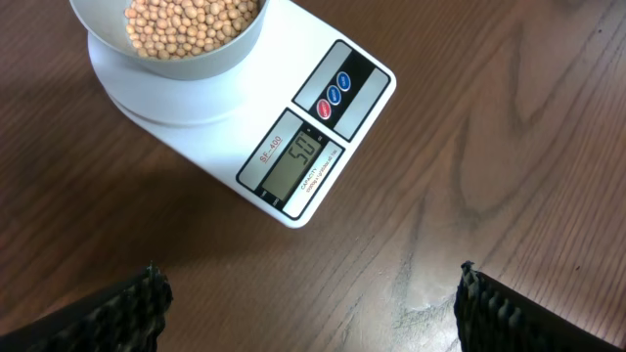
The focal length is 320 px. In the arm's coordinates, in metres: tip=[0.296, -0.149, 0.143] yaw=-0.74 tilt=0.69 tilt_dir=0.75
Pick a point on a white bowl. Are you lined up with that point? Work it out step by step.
White bowl: at (101, 16)
Going straight down, the gripper lands at: (302, 266)
Offset right in the picture ≈ -0.125 m
Offset up in the picture ≈ 0.147 m
Picture right, in the arm's axes = (cos(yaw), sin(yaw)) = (cos(-0.74), sin(-0.74)) = (0.738, -0.674)
Picture up, in the arm's axes = (-sin(yaw), cos(yaw)) = (0.674, 0.738)
Move = offset right × picture right + offset up × picture up = -0.125 × (0.738, -0.674) + 0.147 × (0.674, 0.738) = (0.007, 0.193) m
Target = tip + move = (0.296, -0.149) + (0.007, 0.193) = (0.303, 0.044) m
Distance to move = √(0.007² + 0.193²) = 0.193 m
Lined up (within 0.02 m)? 0.193 ≥ 0.02, so no
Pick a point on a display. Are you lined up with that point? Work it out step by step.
Display: at (298, 156)
Going straight down, the gripper lands at: (302, 266)
Offset right in the picture ≈ -0.005 m
Offset up in the picture ≈ 0.079 m
Picture right, in the arm's axes = (cos(yaw), sin(yaw)) = (cos(-0.74), sin(-0.74)) = (0.738, -0.674)
Picture up, in the arm's axes = (-sin(yaw), cos(yaw)) = (0.674, 0.738)
Move = offset right × picture right + offset up × picture up = -0.005 × (0.738, -0.674) + 0.079 × (0.674, 0.738) = (0.050, 0.062) m
Target = tip + move = (0.296, -0.149) + (0.050, 0.062) = (0.346, -0.087) m
Distance to move = √(0.050² + 0.062²) = 0.080 m
Lined up (within 0.02 m)? 0.080 ≥ 0.02, so no
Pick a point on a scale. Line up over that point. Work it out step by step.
Scale: at (268, 122)
Going straight down, the gripper lands at: (302, 266)
Offset right in the picture ≈ -0.027 m
Offset up in the picture ≈ 0.104 m
Picture right, in the arm's axes = (cos(yaw), sin(yaw)) = (cos(-0.74), sin(-0.74)) = (0.738, -0.674)
Picture up, in the arm's axes = (-sin(yaw), cos(yaw)) = (0.674, 0.738)
Move = offset right × picture right + offset up × picture up = -0.027 × (0.738, -0.674) + 0.104 × (0.674, 0.738) = (0.050, 0.095) m
Target = tip + move = (0.296, -0.149) + (0.050, 0.095) = (0.346, -0.054) m
Distance to move = √(0.050² + 0.095²) = 0.107 m
Already lined up (within 0.02 m)? 0.107 ≥ 0.02, so no
